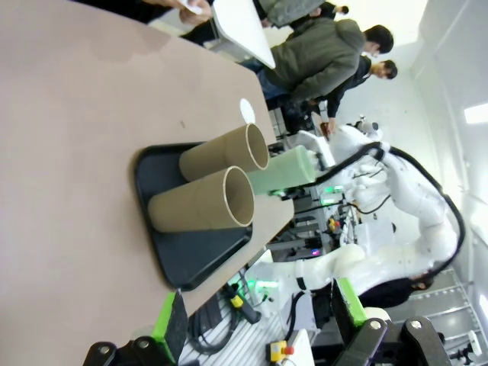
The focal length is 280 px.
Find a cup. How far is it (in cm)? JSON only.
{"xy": [217, 201], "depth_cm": 33.0}
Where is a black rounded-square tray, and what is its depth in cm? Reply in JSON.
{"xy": [188, 255], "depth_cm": 46.4}
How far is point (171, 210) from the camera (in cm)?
37.3
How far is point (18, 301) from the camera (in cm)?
20.9
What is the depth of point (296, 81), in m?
1.503
